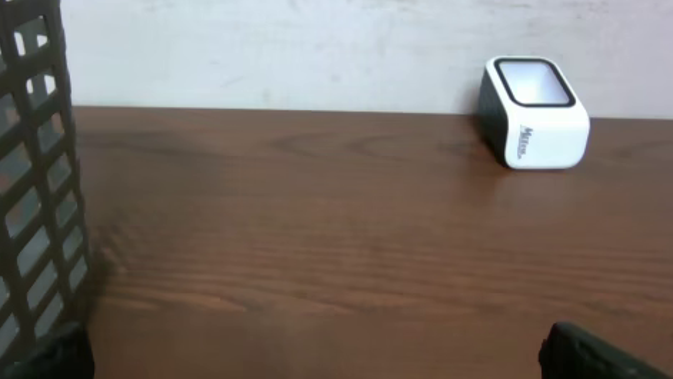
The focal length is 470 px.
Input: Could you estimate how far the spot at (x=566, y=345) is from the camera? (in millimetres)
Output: Approximately 87 millimetres.
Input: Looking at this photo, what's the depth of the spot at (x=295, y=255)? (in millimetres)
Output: Approximately 374 millimetres.
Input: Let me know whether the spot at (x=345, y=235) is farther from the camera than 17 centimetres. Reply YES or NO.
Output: YES.
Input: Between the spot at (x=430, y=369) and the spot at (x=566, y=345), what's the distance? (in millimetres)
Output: Approximately 218 millimetres.
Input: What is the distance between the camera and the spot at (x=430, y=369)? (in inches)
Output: Approximately 11.4 inches.
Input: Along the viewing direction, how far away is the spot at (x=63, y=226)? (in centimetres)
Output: Approximately 24.5 centimetres.
